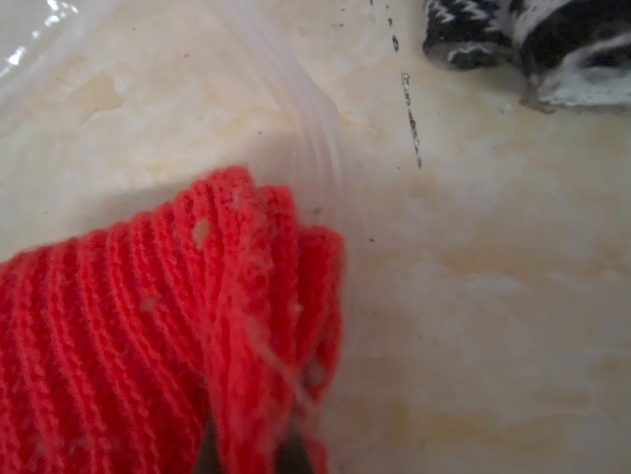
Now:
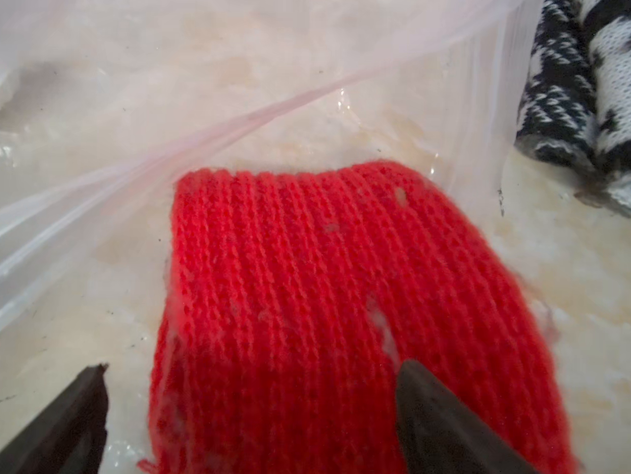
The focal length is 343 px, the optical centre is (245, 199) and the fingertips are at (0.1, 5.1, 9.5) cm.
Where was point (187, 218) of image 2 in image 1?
out of view
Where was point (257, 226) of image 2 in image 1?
[65, 327]
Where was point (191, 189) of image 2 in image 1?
out of view
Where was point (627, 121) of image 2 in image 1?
out of view
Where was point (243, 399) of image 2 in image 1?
out of view
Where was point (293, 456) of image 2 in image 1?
out of view
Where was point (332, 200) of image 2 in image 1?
[151, 259]
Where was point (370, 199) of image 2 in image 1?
[185, 243]
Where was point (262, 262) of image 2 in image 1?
[78, 373]
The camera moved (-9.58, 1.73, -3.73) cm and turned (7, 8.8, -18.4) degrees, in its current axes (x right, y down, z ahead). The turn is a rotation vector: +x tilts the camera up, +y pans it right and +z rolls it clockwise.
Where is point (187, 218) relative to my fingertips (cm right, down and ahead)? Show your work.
Match in image 1: out of view, so can't triangulate
Depth by eye ≈ 13.2 cm
Right of the camera = (x − centre x) × depth ÷ focal length = (187 − 245) × 13.2 ÷ 343 = -2.2 cm
Down from the camera = (y − centre y) × depth ÷ focal length = (218 − 199) × 13.2 ÷ 343 = 0.7 cm
From the fingertips = (right, down, depth) − fingertips = (-2.2, 0.7, 13.2) − (0.1, 5.1, 9.5) = (-2.3, -4.4, 3.7) cm
Between the fingers? no
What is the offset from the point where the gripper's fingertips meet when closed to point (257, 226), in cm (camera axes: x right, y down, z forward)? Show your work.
Match in image 1: (65, 327)
Lens distortion: small
With the camera's turn undone = (65, 327) rotated by (-7, -8.8, 18.4) degrees = (-64, 310)
Disparity in x = -64 − 257 = -321 px
Pixels from centre = -64 − 245 = -309 px
Depth = (focal length × move right − pixels from centre × move ahead) ÷ disparity = (343 × (-9.58) − (-309) × (-3.73)) ÷ (-321) = (-3285.94 − 1152.57) ÷ (-321) = -4438.51 ÷ (-321) = 13.8 cm
Right of the camera = (x − centre x) × depth ÷ focal length = (257 − 245) × 13.8 ÷ 343 = 0.5 cm
Down from the camera = (y − centre y) × depth ÷ focal length = (226 − 199) × 13.8 ÷ 343 = 1.1 cm
From the fingertips = (right, down, depth) − fingertips = (0.5, 1.1, 13.8) − (0.1, 5.1, 9.5) = (0.4, -4.0, 4.3) cm
Between the fingers? no
